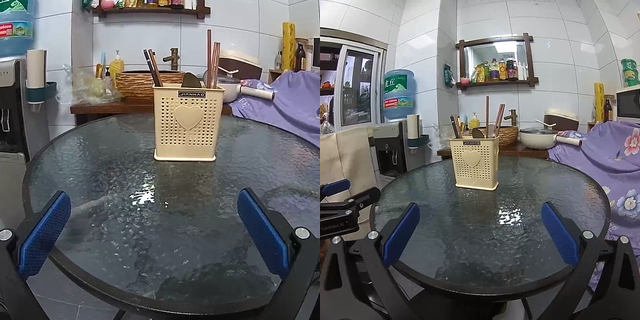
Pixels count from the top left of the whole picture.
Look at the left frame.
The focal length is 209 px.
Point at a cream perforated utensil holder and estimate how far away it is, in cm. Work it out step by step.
Location: (185, 123)
Opposite edges: (155, 121), (219, 122)
Apparent span = √((219 − 155)² + (122 − 121)²) = 64 px
Real span ≈ 13.1 cm
Distance from the camera = focal length × real span ÷ apparent span = 209 × 13.1 ÷ 64 = 42.8 cm
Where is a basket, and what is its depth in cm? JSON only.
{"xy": [136, 83], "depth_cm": 98.1}
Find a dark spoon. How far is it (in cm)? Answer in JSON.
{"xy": [190, 79], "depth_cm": 42.0}
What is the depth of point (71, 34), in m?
0.90
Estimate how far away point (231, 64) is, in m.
1.12
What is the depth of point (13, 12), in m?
0.65
